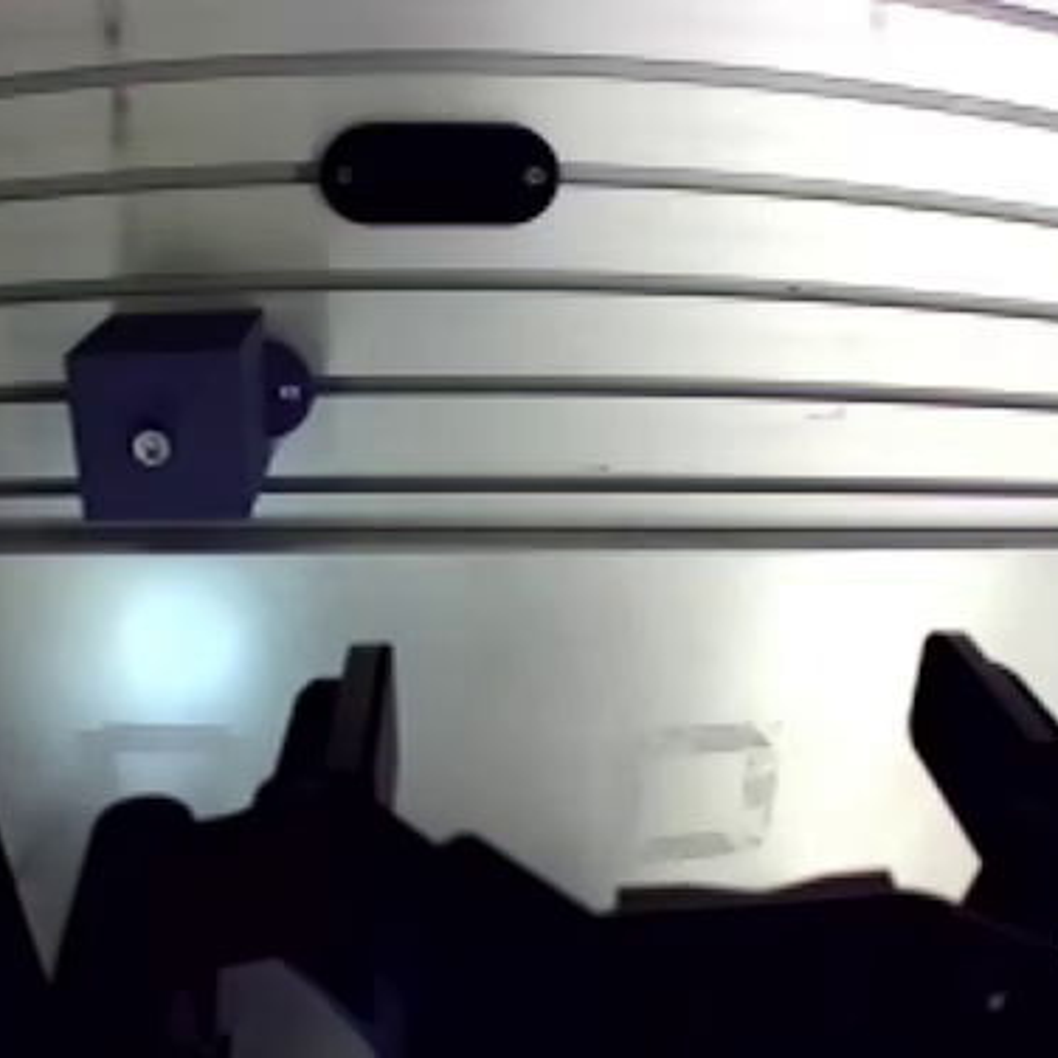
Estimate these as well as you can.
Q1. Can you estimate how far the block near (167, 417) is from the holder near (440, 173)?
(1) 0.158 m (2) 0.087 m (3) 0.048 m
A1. (1)

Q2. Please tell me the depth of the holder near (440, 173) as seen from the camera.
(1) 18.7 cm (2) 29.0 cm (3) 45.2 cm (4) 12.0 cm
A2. (3)

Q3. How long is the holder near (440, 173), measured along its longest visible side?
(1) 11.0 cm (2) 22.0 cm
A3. (1)

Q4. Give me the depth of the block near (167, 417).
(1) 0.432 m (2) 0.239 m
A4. (1)

